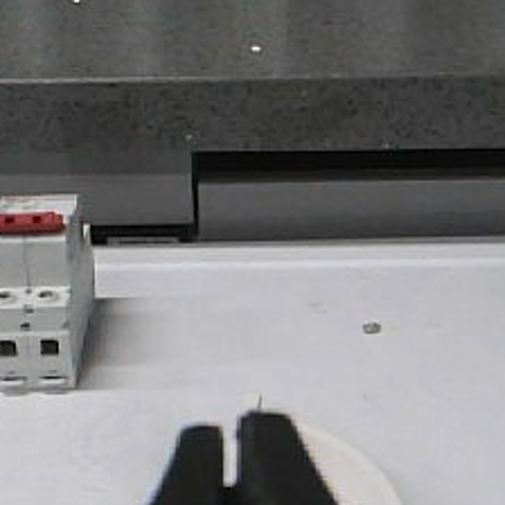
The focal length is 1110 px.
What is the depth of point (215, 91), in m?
0.547
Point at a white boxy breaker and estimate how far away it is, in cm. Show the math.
Position in the image: (39, 240)
Edges: (38, 197), (38, 388)
Size in the image = 388 − 197 = 191 px
True size ≈ 8.2 cm
Depth = focal length × true size / size in the image = 1110 × 8.2 / 191 = 47.7 cm
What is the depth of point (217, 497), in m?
0.096
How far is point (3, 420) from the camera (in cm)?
45.7
